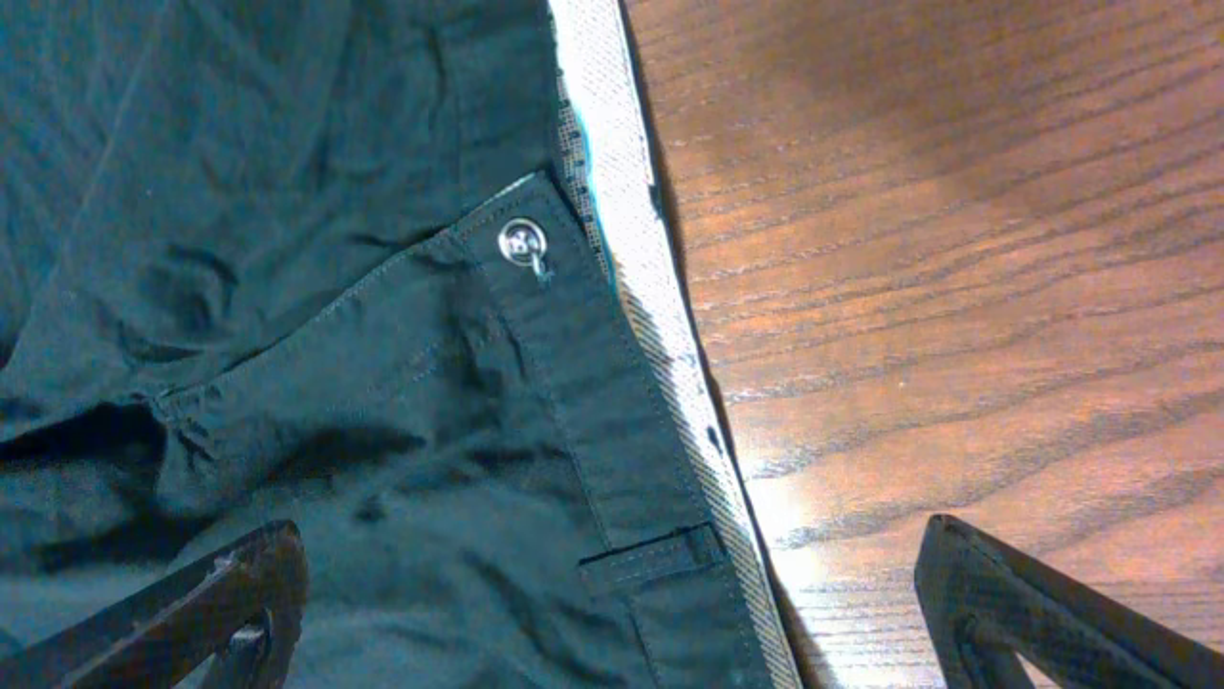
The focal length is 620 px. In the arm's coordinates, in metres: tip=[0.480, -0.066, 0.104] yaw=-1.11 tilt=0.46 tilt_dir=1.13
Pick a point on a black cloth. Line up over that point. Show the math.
Black cloth: pixel (291, 355)
Where the gripper would land: (709, 428)
Offset right in the image ≈ -0.159 m
Offset up in the image ≈ 0.020 m
Image right, in the arm's axes = (cos(yaw), sin(yaw)) = (cos(-1.11), sin(-1.11)) = (0.445, -0.896)
Image up, in the arm's axes = (-sin(yaw), cos(yaw)) = (0.896, 0.445)
Move = offset right × image right + offset up × image up = -0.159 × (0.445, -0.896) + 0.020 × (0.896, 0.445) = (-0.053, 0.151) m
Target = tip + move = (0.480, -0.066) + (-0.053, 0.151) = (0.427, 0.085) m
Distance to move = √((-0.053)² + 0.151²) = 0.160 m
Lined up before moving (within 0.02 m)? 0.160 ≥ 0.02, so no
